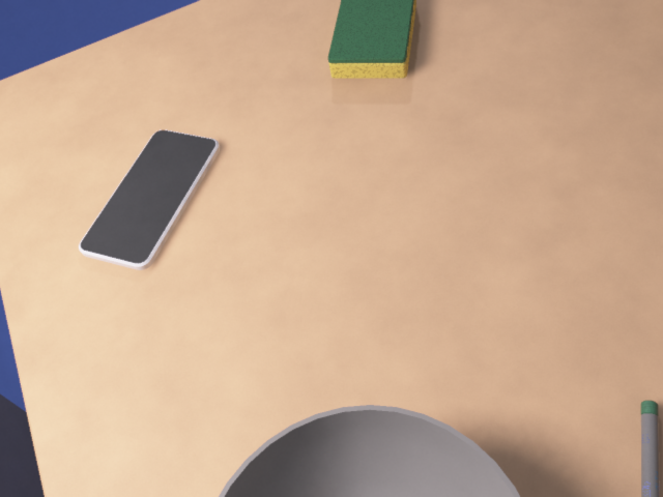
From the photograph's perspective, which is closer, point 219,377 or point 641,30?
point 219,377

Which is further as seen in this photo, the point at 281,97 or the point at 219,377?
the point at 281,97

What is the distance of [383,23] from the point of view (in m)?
0.650

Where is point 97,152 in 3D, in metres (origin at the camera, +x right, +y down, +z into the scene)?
(-0.219, -0.090, 0.643)

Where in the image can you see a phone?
[149,200]

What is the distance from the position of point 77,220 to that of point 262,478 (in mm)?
315

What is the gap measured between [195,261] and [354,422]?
0.218 m

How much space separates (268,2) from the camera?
2.422ft

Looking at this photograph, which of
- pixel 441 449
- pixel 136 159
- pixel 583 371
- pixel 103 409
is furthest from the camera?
pixel 136 159

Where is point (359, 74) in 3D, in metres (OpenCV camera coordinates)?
(0.027, -0.166, 0.641)

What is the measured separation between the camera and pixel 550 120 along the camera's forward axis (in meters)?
0.582

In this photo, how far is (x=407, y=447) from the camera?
1.323 ft

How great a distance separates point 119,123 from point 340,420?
0.404m

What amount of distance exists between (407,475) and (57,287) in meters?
0.327

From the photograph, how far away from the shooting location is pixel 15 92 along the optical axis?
71.3cm

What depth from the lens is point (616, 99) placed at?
1.915ft

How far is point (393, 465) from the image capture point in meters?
0.411

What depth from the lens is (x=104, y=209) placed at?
59.0 cm
